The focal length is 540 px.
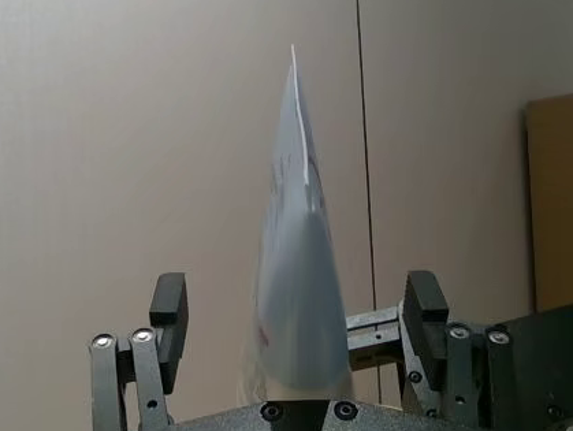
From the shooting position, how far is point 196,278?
487 millimetres

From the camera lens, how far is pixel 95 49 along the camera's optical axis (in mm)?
418

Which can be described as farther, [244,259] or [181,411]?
[244,259]

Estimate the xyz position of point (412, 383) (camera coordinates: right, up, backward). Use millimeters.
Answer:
(48, -63, -207)

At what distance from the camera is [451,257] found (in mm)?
787

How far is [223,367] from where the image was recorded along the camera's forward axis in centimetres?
50.8

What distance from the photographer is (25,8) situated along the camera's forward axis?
381 millimetres

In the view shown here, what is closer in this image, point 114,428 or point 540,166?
point 114,428

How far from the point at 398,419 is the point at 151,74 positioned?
39.0 centimetres

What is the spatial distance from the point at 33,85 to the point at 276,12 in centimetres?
26.7

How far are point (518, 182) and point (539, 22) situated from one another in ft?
1.060

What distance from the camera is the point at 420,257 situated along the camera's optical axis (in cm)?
73.2

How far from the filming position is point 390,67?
26.93 inches

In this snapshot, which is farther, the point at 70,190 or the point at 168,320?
the point at 70,190

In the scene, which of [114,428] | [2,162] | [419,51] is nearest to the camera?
[114,428]

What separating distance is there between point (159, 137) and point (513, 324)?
1.085ft

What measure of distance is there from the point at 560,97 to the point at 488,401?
886mm

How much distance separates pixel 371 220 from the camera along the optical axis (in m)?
0.661

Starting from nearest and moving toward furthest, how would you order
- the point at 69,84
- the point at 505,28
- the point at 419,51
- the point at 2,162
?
1. the point at 2,162
2. the point at 69,84
3. the point at 419,51
4. the point at 505,28

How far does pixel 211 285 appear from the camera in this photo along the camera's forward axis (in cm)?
49.9

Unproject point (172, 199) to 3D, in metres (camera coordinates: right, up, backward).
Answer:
(-0.099, 0.015, -0.470)

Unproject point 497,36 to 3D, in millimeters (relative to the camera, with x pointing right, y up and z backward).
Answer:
(351, 299, -885)
